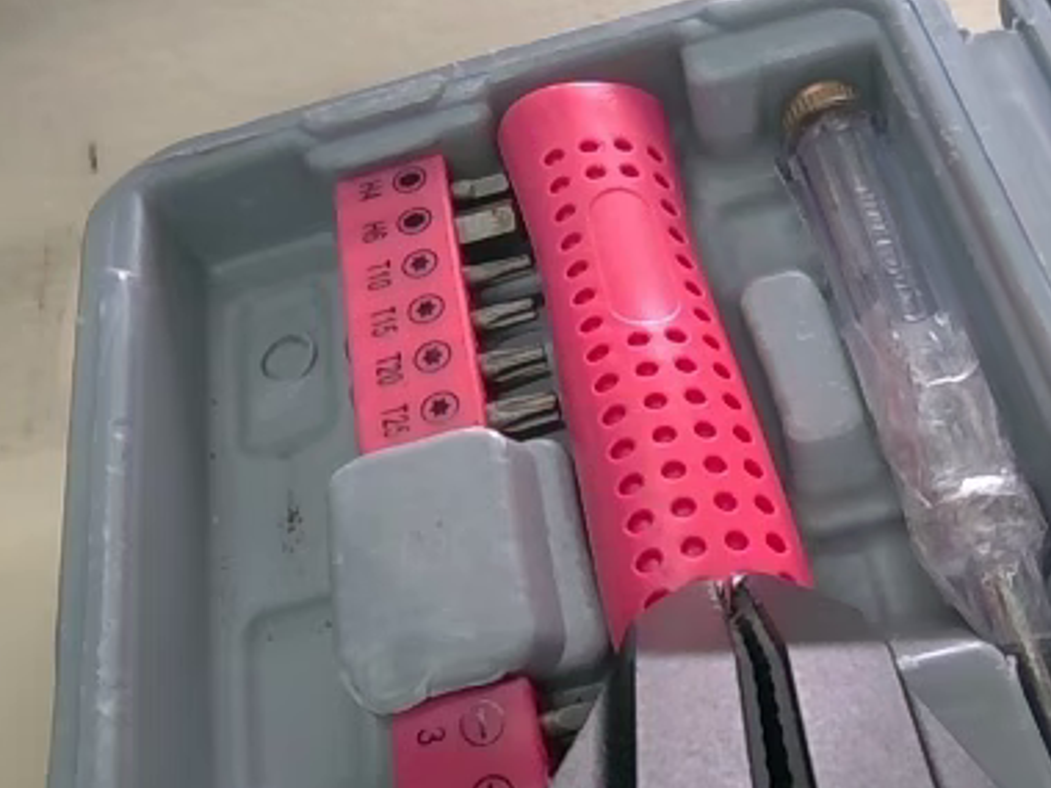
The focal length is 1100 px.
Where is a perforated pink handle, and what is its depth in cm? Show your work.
Position in the image: (684, 496)
Edges: (559, 372), (719, 321)
Span in pixels = √((719 − 559)² + (372 − 321)²) = 168 px
Physical span ≈ 2.0 cm
Depth = focal length × physical span / span in pixels = 1100 × 2.0 / 168 = 13.1 cm
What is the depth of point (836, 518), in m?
0.126
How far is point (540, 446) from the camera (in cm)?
12.9
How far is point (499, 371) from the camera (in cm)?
13.7
